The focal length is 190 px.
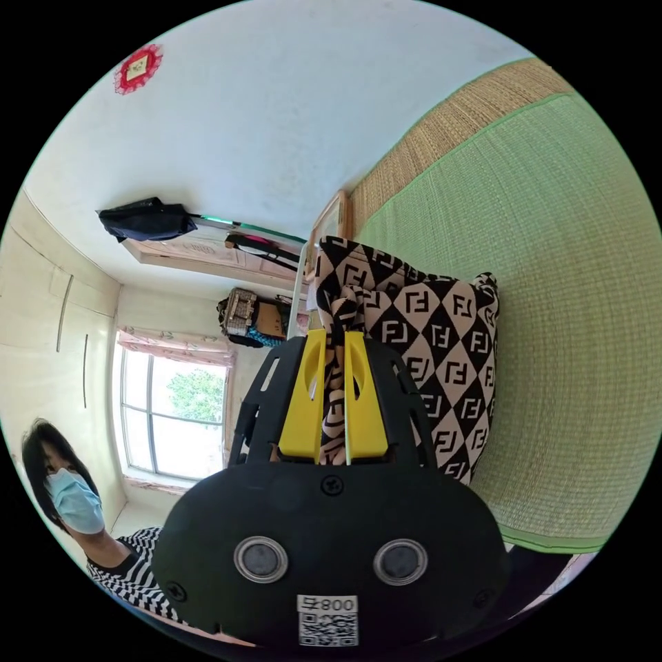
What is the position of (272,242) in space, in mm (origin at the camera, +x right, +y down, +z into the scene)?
(-423, -657, 1196)

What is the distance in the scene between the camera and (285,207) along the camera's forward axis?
3.088ft

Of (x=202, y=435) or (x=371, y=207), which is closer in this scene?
(x=371, y=207)

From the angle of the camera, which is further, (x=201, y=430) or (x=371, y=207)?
(x=201, y=430)

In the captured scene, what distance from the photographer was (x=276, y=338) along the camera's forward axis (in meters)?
2.54

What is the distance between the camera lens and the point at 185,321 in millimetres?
2489

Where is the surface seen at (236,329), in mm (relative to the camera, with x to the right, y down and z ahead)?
(-1212, -112, 2226)

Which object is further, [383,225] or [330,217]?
[330,217]

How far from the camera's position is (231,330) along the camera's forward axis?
2.24 metres

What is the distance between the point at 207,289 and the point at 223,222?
1598mm

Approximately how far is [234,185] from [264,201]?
19.0 centimetres

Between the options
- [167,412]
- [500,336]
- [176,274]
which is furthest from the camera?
[167,412]

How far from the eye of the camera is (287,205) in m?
0.92

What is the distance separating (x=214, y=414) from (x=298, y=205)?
334.9 cm

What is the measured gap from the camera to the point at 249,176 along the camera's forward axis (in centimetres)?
70.1

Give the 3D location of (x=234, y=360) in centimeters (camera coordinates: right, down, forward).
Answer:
(-156.5, 35.5, 279.2)

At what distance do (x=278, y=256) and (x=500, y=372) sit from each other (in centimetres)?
133.8

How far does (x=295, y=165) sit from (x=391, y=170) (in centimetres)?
44.0

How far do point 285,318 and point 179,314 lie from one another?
69.45 inches

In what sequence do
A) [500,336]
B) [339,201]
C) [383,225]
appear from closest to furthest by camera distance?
[500,336] → [383,225] → [339,201]

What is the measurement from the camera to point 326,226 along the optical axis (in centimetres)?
84.4

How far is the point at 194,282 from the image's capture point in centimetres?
203.2

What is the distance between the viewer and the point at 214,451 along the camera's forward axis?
9.008 feet
